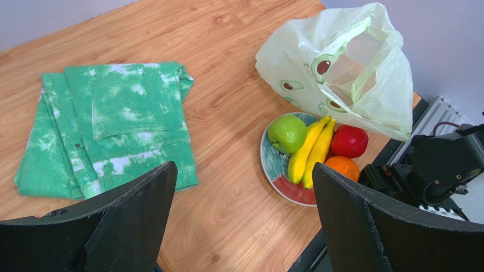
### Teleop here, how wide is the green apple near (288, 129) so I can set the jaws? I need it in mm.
Around 77 millimetres, I'd say.

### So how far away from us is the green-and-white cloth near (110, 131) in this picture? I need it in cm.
Roughly 45.1 centimetres from the viewpoint.

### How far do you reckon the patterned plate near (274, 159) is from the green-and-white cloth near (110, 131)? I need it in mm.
Estimated: 330 millimetres.

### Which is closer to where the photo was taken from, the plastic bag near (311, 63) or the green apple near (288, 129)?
The plastic bag is in front.

